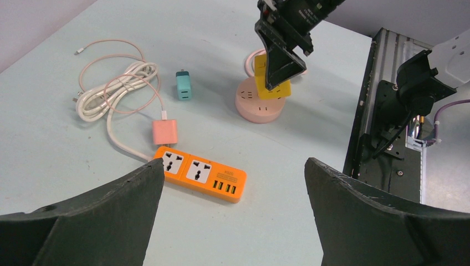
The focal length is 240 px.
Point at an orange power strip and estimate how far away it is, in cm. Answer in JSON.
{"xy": [201, 174], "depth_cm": 39.3}
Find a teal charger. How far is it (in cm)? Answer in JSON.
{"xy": [183, 80], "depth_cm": 46.9}
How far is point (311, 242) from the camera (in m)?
0.390
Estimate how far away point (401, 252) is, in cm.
6.2
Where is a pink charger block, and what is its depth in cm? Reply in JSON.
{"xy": [165, 127], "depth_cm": 41.9}
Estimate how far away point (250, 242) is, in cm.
38.0
